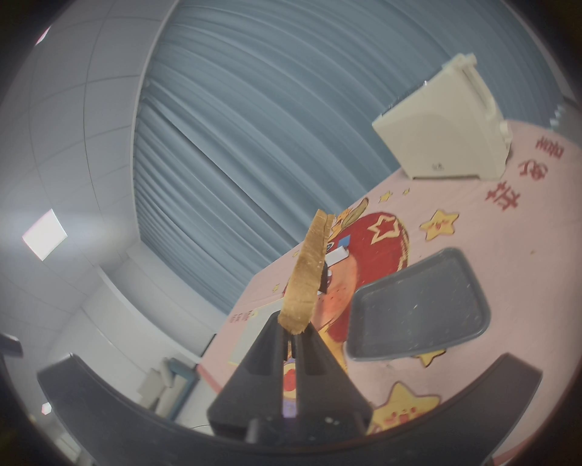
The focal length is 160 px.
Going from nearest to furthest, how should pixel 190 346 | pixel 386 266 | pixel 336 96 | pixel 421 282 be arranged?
pixel 421 282 → pixel 386 266 → pixel 336 96 → pixel 190 346

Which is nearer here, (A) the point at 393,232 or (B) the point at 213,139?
(A) the point at 393,232

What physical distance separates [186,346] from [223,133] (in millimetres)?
3844

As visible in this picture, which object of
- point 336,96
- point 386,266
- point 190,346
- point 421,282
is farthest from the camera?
point 190,346

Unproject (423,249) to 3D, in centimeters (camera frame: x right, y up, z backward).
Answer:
(18.5, -2.3, -18.0)

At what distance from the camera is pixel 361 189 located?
2.959ft

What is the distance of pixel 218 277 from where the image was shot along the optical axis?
85.72 inches

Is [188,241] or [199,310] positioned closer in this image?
[188,241]

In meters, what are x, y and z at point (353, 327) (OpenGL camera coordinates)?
(0.081, -0.123, -0.178)

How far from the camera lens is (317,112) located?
2.418 ft

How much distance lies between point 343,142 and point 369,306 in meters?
0.878

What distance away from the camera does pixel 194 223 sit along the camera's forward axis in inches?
64.94

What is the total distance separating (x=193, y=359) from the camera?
2.123m

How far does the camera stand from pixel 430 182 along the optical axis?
243 mm

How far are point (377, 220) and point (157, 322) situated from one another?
4.039 m

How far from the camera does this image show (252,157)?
1014mm

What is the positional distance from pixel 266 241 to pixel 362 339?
50.50 inches

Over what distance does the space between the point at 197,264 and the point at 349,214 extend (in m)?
2.441

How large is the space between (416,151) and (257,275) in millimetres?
884

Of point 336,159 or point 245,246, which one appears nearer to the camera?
point 336,159

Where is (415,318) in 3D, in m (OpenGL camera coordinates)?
(0.132, -0.090, -0.127)

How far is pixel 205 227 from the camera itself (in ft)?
5.284

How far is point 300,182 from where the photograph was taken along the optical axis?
3.374ft
